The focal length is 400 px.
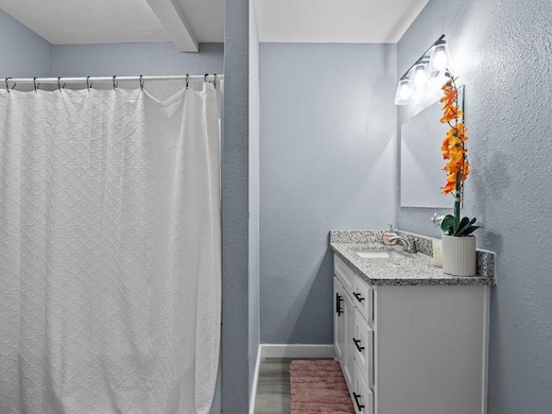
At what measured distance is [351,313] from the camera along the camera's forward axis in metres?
2.28

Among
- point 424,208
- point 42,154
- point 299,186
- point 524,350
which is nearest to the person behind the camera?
point 524,350

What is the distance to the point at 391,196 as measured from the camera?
121 inches

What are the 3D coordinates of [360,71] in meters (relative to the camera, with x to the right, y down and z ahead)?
(0.65, -1.04, 3.06)

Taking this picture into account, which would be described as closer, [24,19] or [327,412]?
[327,412]

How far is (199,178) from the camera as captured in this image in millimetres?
1940

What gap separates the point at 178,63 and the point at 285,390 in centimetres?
251

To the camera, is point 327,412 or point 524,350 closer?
point 524,350

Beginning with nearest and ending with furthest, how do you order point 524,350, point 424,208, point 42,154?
point 524,350 → point 42,154 → point 424,208

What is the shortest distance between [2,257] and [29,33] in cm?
182

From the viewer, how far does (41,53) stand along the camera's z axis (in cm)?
301

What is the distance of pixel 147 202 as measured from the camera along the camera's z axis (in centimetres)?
194

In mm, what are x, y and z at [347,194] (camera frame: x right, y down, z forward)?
(549, -95, 3068)

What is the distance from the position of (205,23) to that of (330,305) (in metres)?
2.25

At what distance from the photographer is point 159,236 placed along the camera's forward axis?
195cm

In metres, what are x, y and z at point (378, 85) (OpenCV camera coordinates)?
(0.79, -0.94, 3.07)

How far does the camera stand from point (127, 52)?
10.3 ft

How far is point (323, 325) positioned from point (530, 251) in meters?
1.88

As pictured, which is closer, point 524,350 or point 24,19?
point 524,350

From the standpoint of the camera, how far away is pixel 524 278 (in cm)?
151

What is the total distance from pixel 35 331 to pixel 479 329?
2.08 metres

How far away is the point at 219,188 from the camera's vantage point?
75.4 inches

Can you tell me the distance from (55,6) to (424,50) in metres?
2.41
